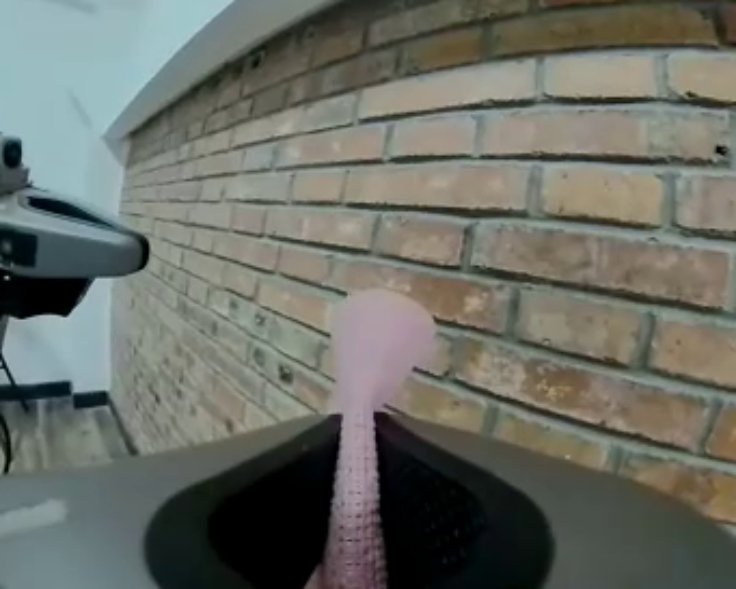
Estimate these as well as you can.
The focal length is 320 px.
Report the depth value at the point at [104, 104].
A. 235 cm B. 62 cm C. 120 cm
C
Report the depth value at the point at [232, 102].
A. 115 cm B. 63 cm
B
Report the depth value at the point at [624, 91].
A. 21 cm B. 6 cm C. 9 cm D. 14 cm
A
Report the depth value at the point at [663, 201].
A. 8 cm B. 13 cm C. 21 cm D. 33 cm
C
Report the depth value at the point at [579, 346].
A. 26 cm B. 12 cm
A
Report the depth value at the point at [188, 309].
A. 75 cm B. 236 cm C. 420 cm D. 133 cm
A
What is the distance between the camera and the point at [482, 337]?
A. 31 cm B. 7 cm C. 14 cm D. 3 cm
A
Give me the direct distance from the point at [232, 102] to the point at [663, 201].
A. 79 cm B. 41 cm
A
